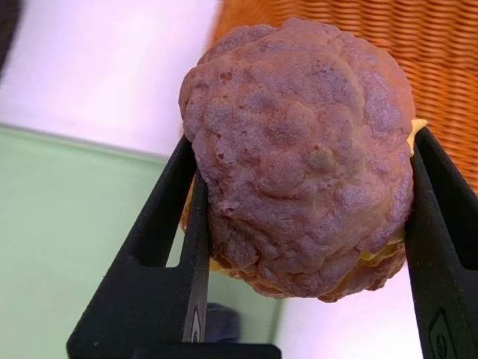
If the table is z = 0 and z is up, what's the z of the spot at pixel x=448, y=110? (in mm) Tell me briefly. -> Its height is 15 mm.
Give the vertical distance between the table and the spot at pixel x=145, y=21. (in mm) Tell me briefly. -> It's 0 mm up.
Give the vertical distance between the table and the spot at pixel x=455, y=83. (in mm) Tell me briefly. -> Its height is 16 mm.
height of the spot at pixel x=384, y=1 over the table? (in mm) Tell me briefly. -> It's 65 mm up.
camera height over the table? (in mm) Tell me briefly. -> The camera is at 359 mm.
